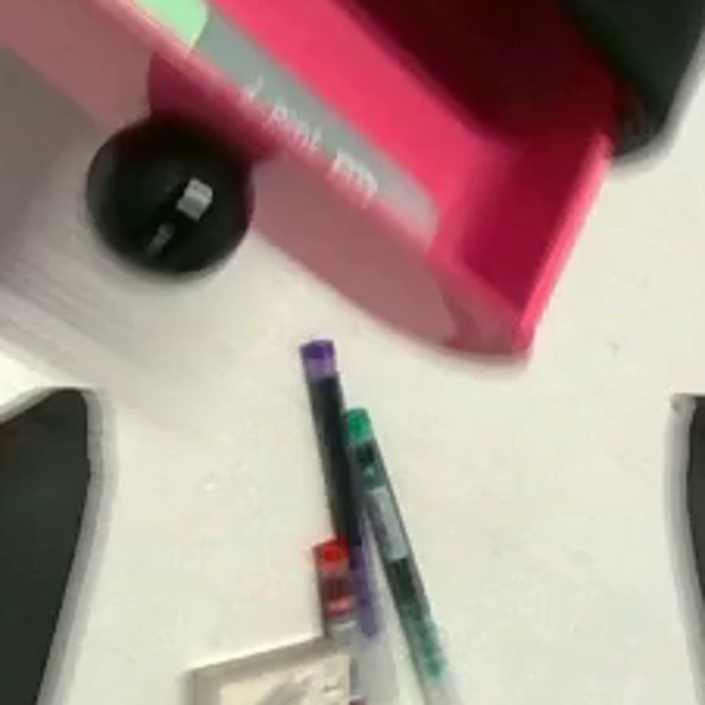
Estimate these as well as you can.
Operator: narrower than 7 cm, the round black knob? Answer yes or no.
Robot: Yes
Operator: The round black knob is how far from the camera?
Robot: 21.5 cm
